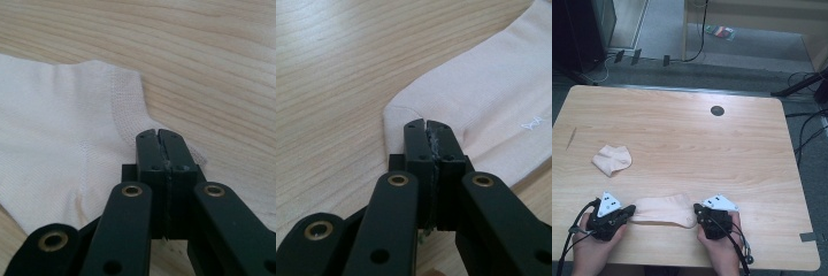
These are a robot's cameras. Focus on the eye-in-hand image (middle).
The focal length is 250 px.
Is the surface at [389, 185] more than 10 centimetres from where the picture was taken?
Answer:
no
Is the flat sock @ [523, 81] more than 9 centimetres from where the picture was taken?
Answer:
yes
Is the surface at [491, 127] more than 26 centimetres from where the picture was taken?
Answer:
no
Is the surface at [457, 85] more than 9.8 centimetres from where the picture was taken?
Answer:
yes
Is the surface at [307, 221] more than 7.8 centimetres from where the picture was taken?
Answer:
no
